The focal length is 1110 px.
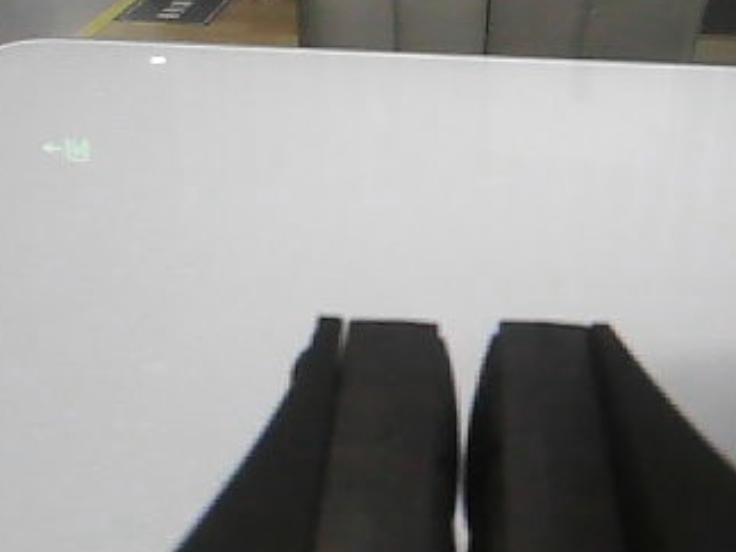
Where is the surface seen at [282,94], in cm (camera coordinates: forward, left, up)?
(79.7, 6.1, 13.0)

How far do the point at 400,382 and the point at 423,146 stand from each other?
24.34 inches

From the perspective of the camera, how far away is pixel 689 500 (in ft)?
0.263

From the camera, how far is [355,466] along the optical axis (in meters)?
0.090

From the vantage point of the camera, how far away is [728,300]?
534mm

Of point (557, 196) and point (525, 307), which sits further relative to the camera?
point (557, 196)

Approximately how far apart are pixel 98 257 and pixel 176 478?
0.180 m

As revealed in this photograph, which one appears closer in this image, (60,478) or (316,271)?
(60,478)

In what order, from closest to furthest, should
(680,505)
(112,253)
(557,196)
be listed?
(680,505) → (112,253) → (557,196)

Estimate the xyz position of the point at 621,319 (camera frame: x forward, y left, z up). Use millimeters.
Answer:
(519, -118, -21)

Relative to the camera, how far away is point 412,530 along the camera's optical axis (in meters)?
0.084

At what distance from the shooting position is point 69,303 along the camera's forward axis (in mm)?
528

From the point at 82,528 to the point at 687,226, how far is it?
0.362 metres

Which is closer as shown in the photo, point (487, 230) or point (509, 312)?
point (509, 312)

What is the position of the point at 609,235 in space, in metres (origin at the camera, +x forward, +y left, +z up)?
(0.601, -0.132, 0.021)

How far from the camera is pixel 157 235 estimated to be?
1.940ft

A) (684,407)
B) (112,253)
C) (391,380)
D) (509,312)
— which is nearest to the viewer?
(391,380)

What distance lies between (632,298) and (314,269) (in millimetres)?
157

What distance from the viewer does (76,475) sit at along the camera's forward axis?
0.421 meters

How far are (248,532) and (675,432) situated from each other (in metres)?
0.034

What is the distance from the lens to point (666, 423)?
91 millimetres

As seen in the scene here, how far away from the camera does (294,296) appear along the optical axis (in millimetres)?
536
